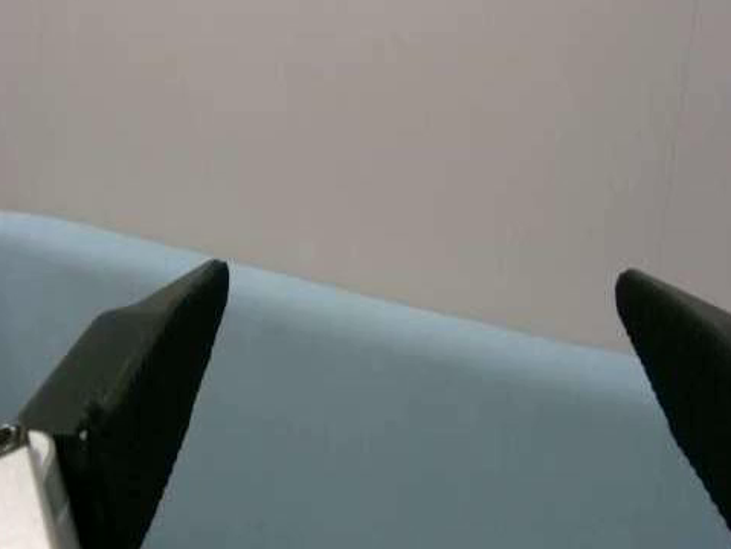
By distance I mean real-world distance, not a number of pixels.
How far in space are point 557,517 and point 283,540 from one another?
1.337 feet

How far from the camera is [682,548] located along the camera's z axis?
23.84 inches

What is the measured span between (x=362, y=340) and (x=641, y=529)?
1.352 feet

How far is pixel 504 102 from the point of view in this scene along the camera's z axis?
0.746 m

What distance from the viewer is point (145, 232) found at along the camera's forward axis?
942 millimetres

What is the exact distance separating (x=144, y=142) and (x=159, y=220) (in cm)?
11.1

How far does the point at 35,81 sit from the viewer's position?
99.3 centimetres

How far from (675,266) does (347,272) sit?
49.6 cm

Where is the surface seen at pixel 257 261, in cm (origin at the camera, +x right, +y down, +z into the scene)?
(-19.0, -1.7, 87.7)

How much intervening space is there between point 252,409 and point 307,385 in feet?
0.323

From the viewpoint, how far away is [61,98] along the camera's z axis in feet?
3.210

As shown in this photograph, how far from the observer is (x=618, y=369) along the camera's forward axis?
64.9 cm

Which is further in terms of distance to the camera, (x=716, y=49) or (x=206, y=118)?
(x=206, y=118)

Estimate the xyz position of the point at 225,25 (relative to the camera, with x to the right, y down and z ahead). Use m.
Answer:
(-0.241, -0.322, 0.861)

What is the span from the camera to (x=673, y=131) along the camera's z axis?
0.686m

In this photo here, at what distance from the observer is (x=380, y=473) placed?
2.340 ft

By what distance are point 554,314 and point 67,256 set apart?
81.7 centimetres

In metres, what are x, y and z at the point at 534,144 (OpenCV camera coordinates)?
(0.255, -0.147, 0.737)

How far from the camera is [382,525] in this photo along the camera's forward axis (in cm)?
71.5
